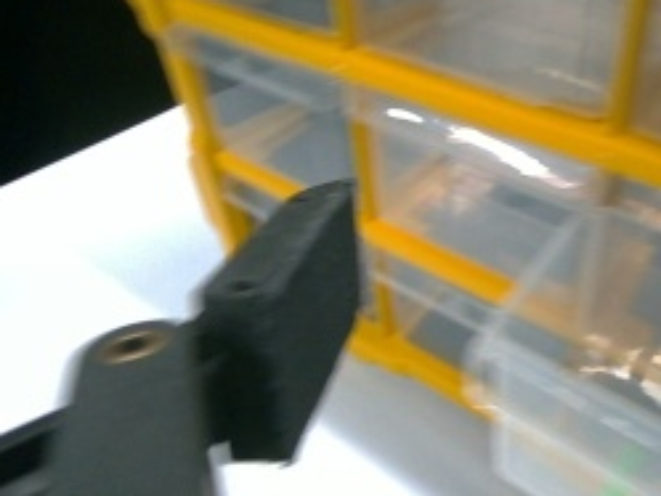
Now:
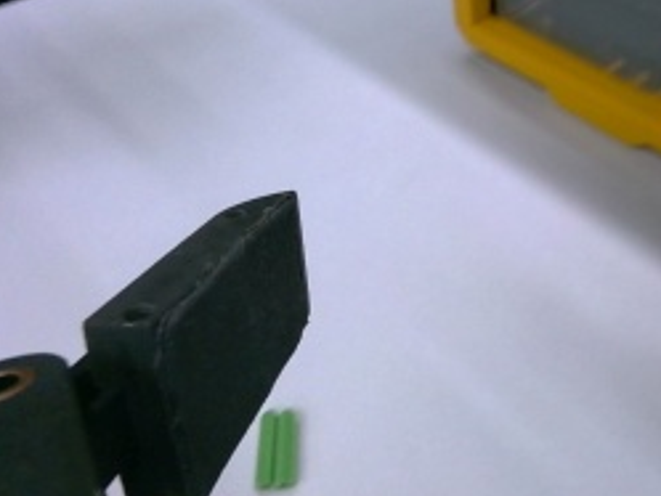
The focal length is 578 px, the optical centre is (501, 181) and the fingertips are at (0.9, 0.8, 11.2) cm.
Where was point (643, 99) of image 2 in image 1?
[369, 329]
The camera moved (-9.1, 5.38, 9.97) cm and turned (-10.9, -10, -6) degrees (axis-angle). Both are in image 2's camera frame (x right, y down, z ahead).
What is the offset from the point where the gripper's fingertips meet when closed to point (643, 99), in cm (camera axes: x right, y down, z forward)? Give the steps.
Same point in image 1: (369, 329)
Lens distortion: small
Corrected for the turn = (369, 329) rotated by (10.9, 10, 6) degrees = (466, 205)
Disparity in x = 466 - 643 = -177 px
Pixels from centre = 466 - 501 = -35 px
Depth = (focal length × move right - pixels from centre × move ahead) / disparity = (578 × (-9.1) - (-35) × 9.97) / (-177) = (-5259.8 - (-348.95)) / (-177) = -4910.85 / (-177) = 27.7 cm
Right of the camera = (x - centre x) × depth / focal length = (643 - 501) × 27.7 / 578 = 6.8 cm
Down from the camera = (y - centre y) × depth / focal length = (99 - 181) × 27.7 / 578 = -3.9 cm
From the fingertips = (right, down, depth) - fingertips = (6.8, -3.9, 27.7) - (0.9, 0.8, 11.2) = (5.9, -4.7, 16.5) cm
Is that point where the fingertips would close? no
